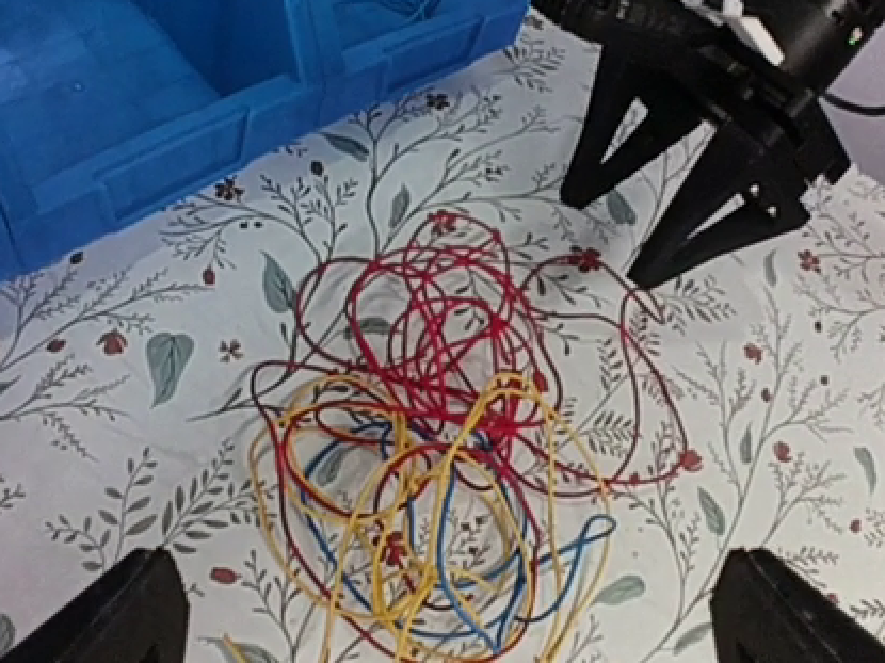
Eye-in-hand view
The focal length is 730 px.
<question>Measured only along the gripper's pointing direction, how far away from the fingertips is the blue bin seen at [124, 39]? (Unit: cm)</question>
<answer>32.9</answer>
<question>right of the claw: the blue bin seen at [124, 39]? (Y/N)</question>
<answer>N.</answer>
